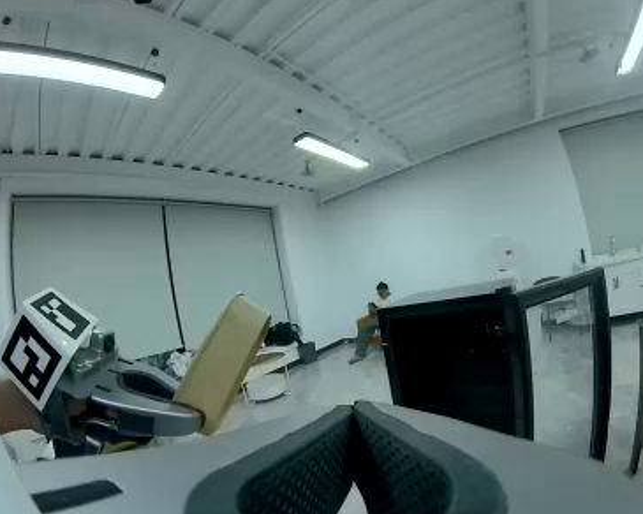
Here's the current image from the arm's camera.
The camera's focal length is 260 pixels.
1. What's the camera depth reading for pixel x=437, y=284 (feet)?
Maybe 12.1 feet.
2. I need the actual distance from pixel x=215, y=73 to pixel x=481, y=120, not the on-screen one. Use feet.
About 10.8 feet.
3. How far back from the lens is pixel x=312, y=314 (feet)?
Roughly 15.1 feet from the viewpoint.
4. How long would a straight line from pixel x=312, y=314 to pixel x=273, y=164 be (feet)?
8.3 feet or so.
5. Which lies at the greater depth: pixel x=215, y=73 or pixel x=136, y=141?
Farther: pixel x=136, y=141
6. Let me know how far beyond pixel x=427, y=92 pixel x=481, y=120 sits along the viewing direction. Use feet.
Around 1.9 feet deeper.
